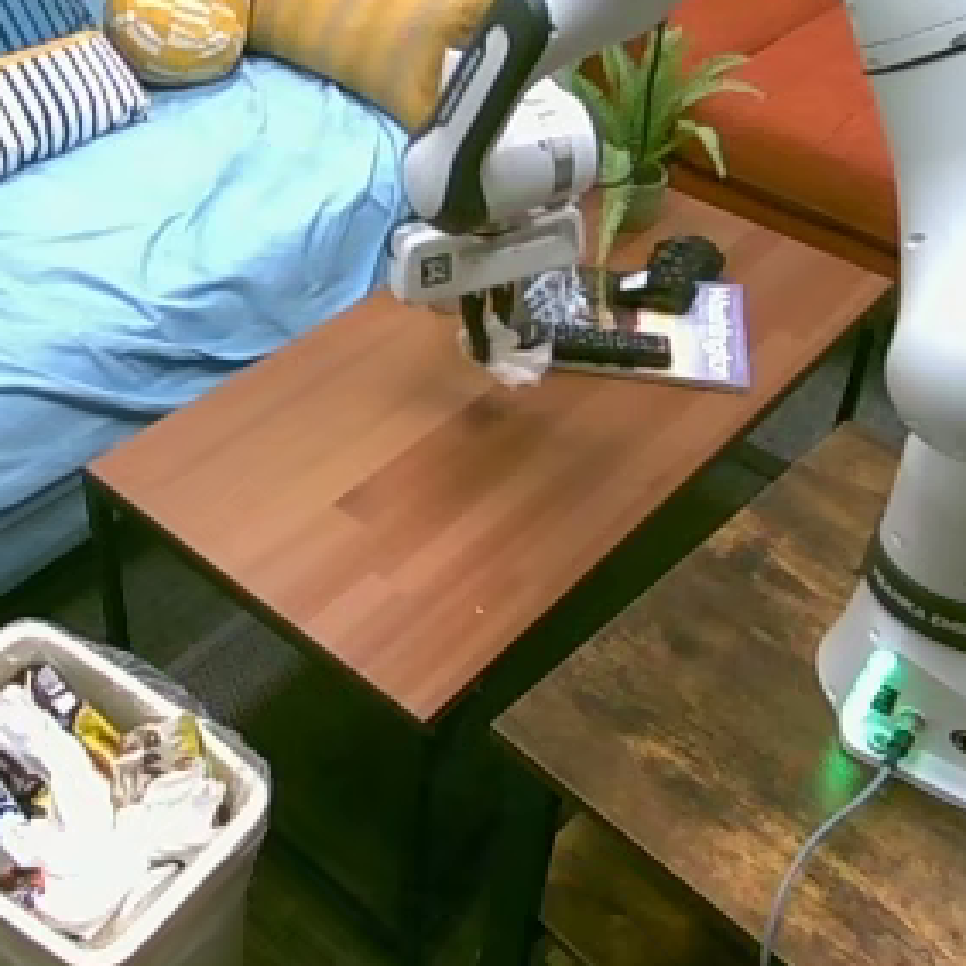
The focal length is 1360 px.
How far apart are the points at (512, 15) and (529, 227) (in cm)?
34.7
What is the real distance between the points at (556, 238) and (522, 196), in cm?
20.7
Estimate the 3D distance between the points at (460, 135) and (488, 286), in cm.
29.0
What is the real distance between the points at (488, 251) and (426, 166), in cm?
21.4
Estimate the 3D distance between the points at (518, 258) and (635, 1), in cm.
39.6
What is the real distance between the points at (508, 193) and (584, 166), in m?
0.08
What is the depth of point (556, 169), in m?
1.14
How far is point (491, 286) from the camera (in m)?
1.33
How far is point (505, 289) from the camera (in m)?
1.34
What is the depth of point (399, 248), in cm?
126.6
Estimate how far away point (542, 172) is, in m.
1.13
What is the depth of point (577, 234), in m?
1.33
